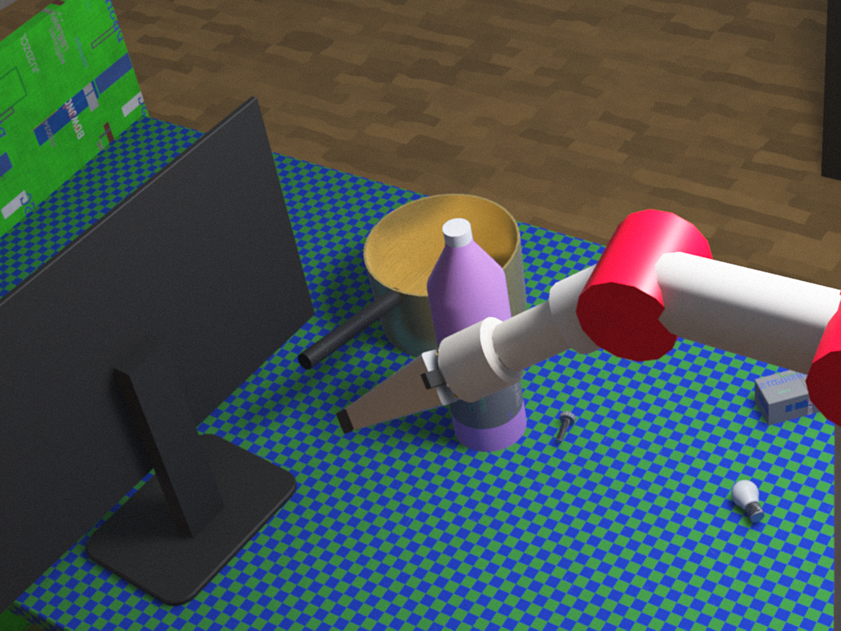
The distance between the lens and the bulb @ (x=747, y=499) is 1.65 m.
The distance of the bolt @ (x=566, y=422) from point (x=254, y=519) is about 0.38 m.
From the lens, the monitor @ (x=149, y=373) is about 1.60 m away.
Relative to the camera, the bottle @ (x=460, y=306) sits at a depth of 1.64 m.
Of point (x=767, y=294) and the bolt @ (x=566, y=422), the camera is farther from the bolt @ (x=566, y=422).
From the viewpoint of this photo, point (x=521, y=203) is 3.20 m away.
